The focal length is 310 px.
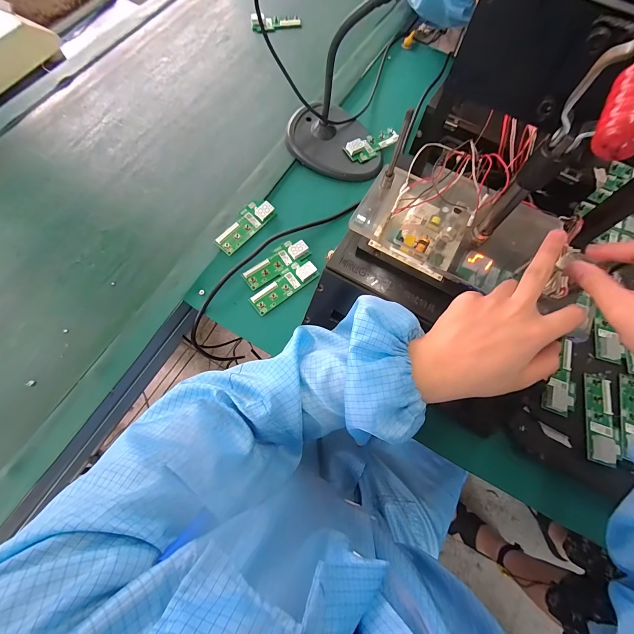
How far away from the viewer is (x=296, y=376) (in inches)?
10.83

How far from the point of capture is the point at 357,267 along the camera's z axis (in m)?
0.352

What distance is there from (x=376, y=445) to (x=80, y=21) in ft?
3.649

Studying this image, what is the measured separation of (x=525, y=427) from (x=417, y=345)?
0.217m

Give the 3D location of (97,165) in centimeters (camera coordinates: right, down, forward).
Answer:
(-34.9, -24.2, 49.4)

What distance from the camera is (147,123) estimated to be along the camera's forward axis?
1.737 ft

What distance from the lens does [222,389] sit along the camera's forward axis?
277 millimetres

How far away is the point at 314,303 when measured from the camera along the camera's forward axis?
37.2cm

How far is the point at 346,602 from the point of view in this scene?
17.4 cm

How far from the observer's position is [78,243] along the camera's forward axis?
1.456ft

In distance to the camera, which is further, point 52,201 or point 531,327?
point 52,201

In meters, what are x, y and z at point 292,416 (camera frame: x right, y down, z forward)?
(-0.022, 0.088, 0.273)

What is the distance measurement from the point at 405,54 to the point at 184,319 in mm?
659

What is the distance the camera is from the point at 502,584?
0.834 metres

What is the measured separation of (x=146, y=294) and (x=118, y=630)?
0.356m

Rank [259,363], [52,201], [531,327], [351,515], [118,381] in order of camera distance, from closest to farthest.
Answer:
[531,327] → [259,363] → [351,515] → [118,381] → [52,201]

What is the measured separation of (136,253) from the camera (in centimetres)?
43.9

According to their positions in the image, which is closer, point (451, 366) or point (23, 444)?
point (451, 366)

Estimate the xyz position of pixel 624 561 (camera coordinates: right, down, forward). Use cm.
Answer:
(26.2, 20.9, 26.5)

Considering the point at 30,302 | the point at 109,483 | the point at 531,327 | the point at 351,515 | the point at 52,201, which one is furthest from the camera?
the point at 52,201

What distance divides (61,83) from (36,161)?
6.95 inches

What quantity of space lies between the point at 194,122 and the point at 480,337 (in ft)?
1.873
